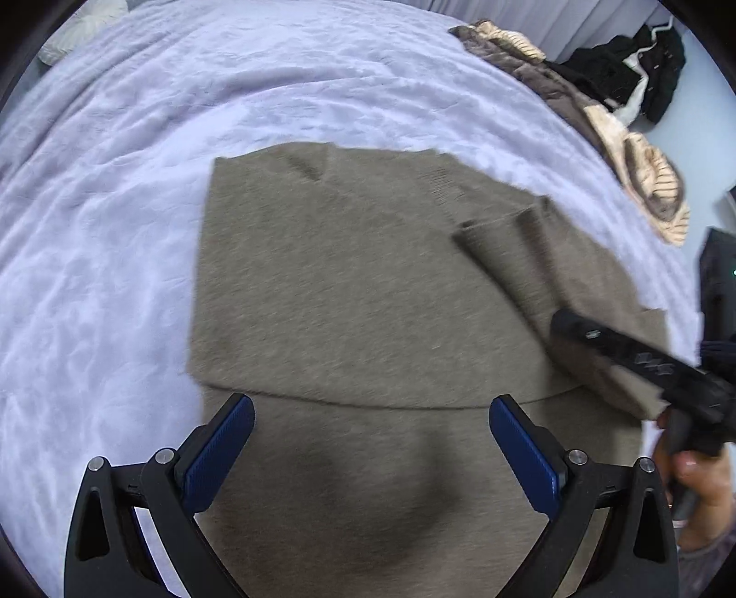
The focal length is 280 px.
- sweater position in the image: (x=345, y=285)
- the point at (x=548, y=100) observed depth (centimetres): 38.0
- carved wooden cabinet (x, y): not in frame
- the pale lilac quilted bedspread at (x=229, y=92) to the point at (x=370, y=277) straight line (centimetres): 28.6
